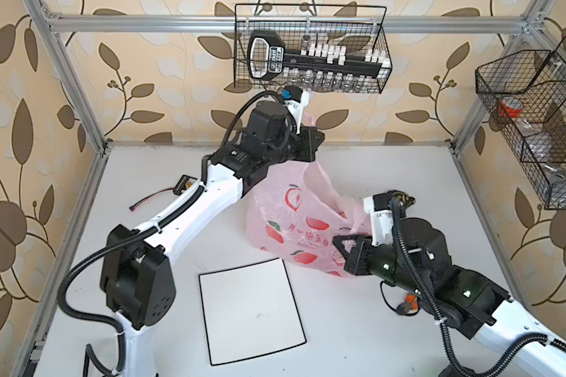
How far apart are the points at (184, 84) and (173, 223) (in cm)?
67.4
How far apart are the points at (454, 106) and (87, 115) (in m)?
1.12
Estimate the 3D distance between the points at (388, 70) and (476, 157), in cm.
54.8
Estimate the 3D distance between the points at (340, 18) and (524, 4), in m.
0.44
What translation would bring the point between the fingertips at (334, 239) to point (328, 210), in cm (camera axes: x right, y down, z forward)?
-0.2, -5.3, 5.4
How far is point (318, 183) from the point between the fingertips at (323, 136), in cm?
11.0
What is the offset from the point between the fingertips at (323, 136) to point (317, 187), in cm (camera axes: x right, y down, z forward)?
-0.5, 11.1, 4.2
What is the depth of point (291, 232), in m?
0.86
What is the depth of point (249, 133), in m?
0.65
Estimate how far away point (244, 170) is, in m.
0.60
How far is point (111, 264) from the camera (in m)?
0.51
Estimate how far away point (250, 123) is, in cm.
63.7
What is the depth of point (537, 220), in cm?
92.7
